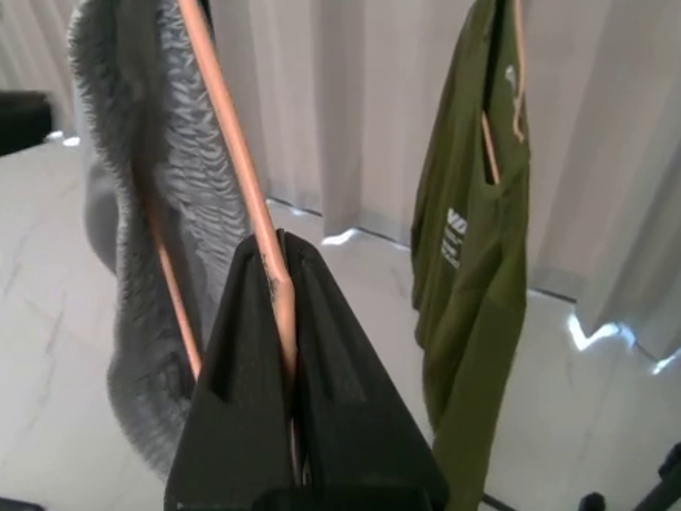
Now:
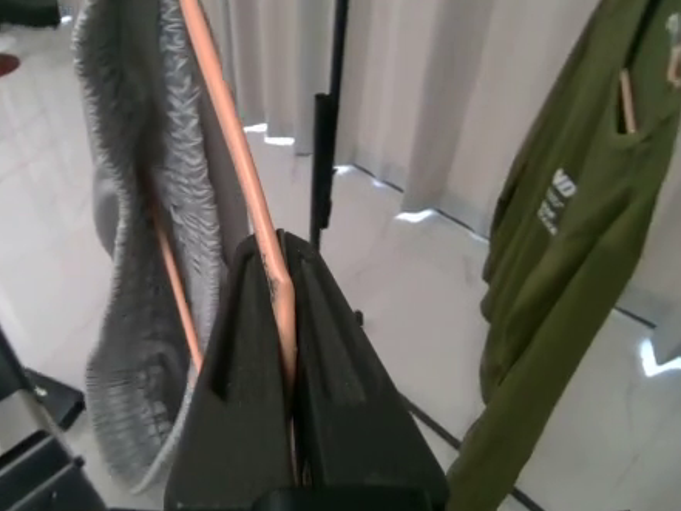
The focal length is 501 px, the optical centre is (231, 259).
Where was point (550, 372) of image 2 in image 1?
[486, 413]
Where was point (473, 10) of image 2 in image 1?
[348, 40]
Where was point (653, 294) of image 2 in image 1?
[567, 272]
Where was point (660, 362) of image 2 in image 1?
[587, 334]
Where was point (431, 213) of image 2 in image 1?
[354, 232]
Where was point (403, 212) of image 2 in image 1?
[327, 236]
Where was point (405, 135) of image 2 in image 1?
[314, 162]
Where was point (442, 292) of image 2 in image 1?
[380, 308]
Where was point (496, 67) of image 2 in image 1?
[382, 88]
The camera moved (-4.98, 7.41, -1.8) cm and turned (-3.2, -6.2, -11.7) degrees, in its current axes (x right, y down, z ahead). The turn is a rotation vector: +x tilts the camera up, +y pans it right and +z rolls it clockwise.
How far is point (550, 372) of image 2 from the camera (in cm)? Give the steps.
In image 1: (486, 413)
Lens distortion: small
Corrected for the turn = (486, 413) rotated by (3.2, 6.2, 11.7) degrees = (516, 447)
Disparity in y = 447 - 372 = 75 px
Pixels from centre = 447 - 259 = 188 px
Depth = (focal length * move down - pixels from centre * move ahead) / disparity = (501 * 7.41 - 188 * (-1.8)) / 75 = (3712.41 - (-338.4)) / 75 = 4050.81 / 75 = 54.0 cm
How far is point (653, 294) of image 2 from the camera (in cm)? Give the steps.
In image 1: (567, 272)
Lens distortion: too large to triangulate
Estimated depth ~ 131.0 cm
